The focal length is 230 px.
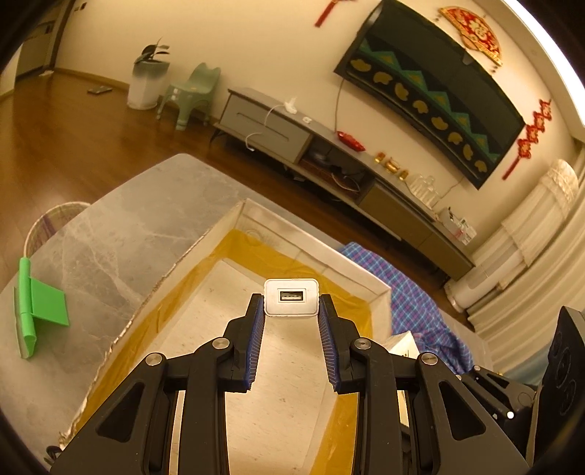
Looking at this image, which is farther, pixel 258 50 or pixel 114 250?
pixel 258 50

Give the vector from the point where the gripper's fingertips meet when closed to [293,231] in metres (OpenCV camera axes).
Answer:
(0.005, -0.047, 0.133)

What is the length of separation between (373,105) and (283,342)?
1631mm

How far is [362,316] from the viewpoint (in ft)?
0.96

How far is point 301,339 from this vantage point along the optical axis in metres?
0.30

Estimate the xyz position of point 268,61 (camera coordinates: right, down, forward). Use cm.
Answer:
(-15.4, -134.8, 127.2)

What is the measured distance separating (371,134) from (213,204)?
4.825 feet

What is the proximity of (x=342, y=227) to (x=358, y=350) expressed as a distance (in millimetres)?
1496

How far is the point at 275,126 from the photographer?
128.2 centimetres

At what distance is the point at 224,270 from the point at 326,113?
1538 millimetres

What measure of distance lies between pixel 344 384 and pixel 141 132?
1.80m

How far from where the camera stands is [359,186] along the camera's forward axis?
154.5 centimetres

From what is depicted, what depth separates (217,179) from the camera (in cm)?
46.5

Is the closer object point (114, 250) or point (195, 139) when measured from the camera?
point (114, 250)

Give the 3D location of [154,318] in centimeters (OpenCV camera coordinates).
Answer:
(-11.5, 6.5, 16.1)

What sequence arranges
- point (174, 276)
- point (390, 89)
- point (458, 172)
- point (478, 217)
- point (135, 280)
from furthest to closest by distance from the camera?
point (478, 217), point (458, 172), point (390, 89), point (135, 280), point (174, 276)

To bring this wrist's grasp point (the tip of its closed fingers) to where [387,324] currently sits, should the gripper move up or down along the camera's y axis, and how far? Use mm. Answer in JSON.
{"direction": "down", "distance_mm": 61}

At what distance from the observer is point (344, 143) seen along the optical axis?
4.532 feet

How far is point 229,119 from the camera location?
1.32 metres

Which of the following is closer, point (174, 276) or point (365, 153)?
point (174, 276)

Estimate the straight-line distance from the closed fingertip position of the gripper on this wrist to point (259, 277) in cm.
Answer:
19.9

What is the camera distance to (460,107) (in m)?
1.00

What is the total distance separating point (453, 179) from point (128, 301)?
202.8cm

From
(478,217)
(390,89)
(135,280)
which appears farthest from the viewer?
(478,217)

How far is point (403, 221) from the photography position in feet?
4.56

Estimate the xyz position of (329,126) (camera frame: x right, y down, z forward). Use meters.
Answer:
(0.298, -0.856, 1.499)

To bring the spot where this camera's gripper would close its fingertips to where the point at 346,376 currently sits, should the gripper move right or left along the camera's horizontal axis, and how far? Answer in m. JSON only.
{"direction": "right", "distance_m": 0.020}
